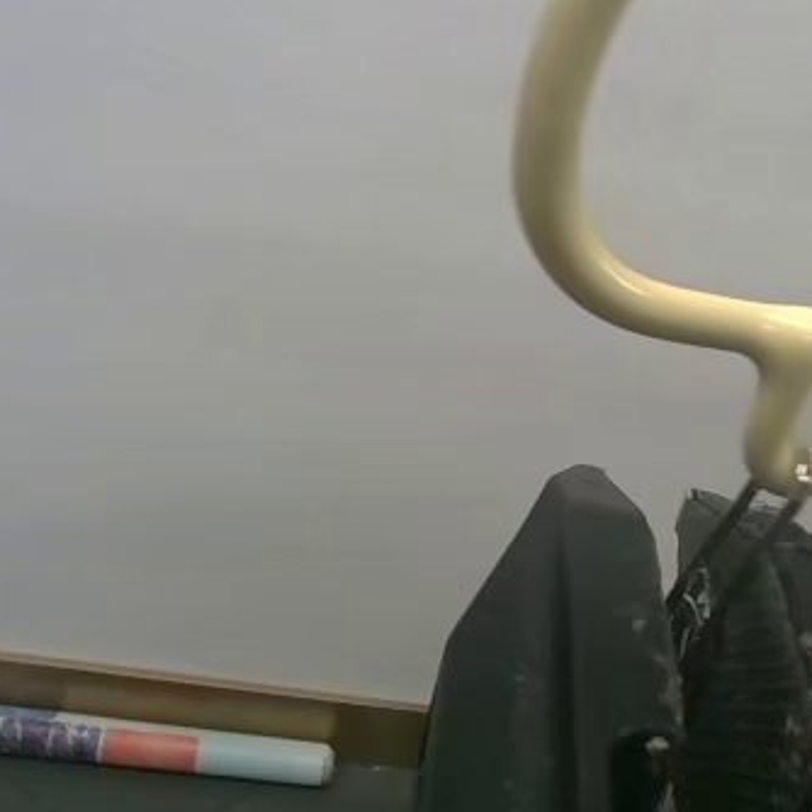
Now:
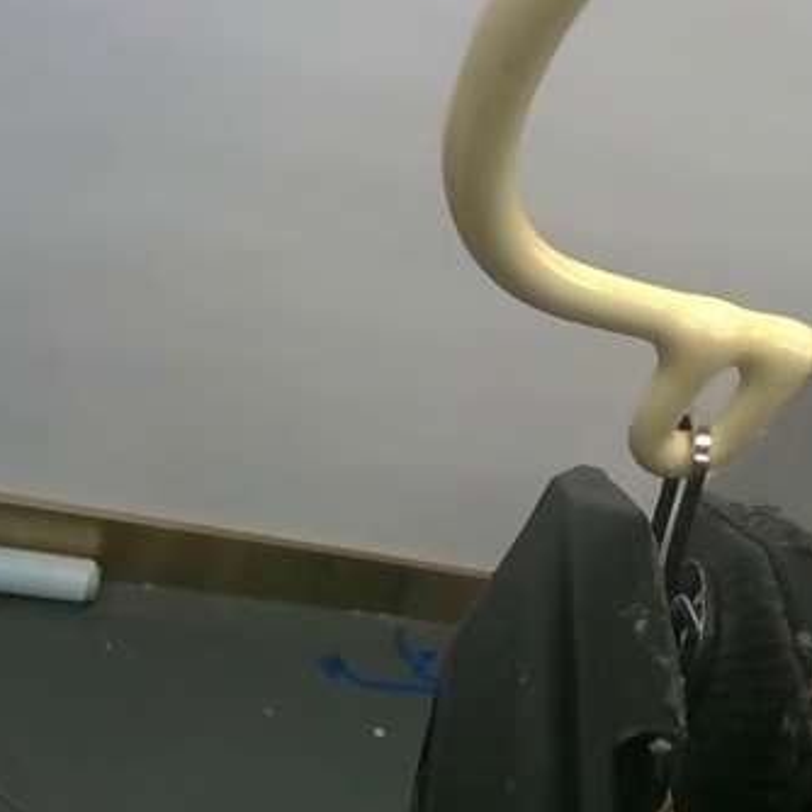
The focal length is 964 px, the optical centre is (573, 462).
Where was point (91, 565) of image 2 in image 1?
[326, 749]
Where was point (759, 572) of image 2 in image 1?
on the gripper
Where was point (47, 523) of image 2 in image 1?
[286, 710]
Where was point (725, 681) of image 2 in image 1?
on the gripper
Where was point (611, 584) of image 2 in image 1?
on the gripper
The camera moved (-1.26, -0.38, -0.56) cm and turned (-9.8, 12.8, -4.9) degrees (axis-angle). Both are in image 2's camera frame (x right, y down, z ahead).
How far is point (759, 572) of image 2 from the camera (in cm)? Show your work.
Same point in image 1: it moves with the camera, so can't triangulate
Estimated depth ≈ 7.7 cm
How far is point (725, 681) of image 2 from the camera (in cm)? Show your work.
Same point in image 1: it moves with the camera, so can't triangulate
Estimated depth ≈ 7.4 cm
